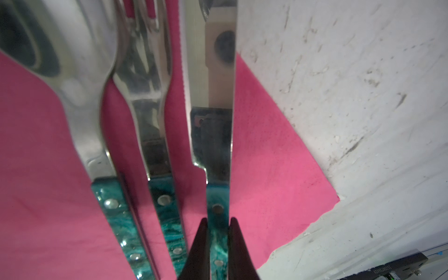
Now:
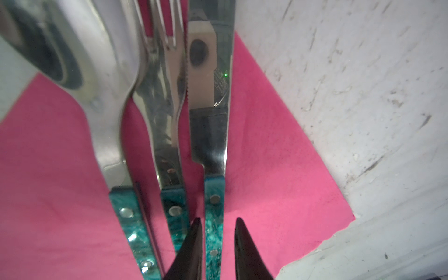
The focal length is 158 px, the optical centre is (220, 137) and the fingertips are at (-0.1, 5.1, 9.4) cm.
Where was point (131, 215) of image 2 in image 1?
[116, 206]
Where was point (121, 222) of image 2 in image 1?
[106, 215]
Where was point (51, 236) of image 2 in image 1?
[28, 236]
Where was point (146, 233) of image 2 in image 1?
[133, 225]
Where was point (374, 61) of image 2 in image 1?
[349, 40]
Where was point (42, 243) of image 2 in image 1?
[19, 244]
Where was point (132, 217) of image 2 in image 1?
[117, 207]
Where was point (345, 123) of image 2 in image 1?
[324, 104]
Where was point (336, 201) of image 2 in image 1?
[320, 183]
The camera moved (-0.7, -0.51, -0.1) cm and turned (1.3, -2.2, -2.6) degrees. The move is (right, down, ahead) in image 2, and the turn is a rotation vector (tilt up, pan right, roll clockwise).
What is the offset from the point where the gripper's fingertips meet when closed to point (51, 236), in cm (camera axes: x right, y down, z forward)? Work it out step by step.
Same point in image 1: (28, 236)
Lens distortion: small
With the camera's turn undone = (28, 236) rotated by (-1.3, 2.2, 2.6) degrees = (36, 228)
Parallax in x = 36 − 51 = -15 px
Pixels from centre = 36 − 220 = -184 px
Depth = (focal length × move right − pixels from centre × move ahead) ÷ parallax = (158 × (-0.7) − (-184) × (-0.1)) ÷ (-15) = (-110.6 − 18.4) ÷ (-15) = -129 ÷ (-15) = 8.6 cm
Right of the camera ≈ -9.2 cm
Down from the camera ≈ 5.1 cm
Offset = (right, down, depth) − fingertips = (-9.2, 5.1, 8.6) − (-0.1, 5.1, 9.4) = (-9.1, 0.0, -0.8) cm
Between the fingers? no
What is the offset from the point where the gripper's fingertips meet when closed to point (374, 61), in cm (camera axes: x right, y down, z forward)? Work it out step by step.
Same point in image 1: (349, 40)
Lens distortion: small, but non-square pixels can throw off triangulation
Depth by eye ≈ 7.7 cm
Right of the camera ≈ 7.6 cm
Down from the camera ≈ -3.5 cm
Offset = (right, down, depth) − fingertips = (7.6, -3.5, 7.7) − (-0.1, 5.1, 9.4) = (7.7, -8.6, -1.7) cm
Between the fingers? no
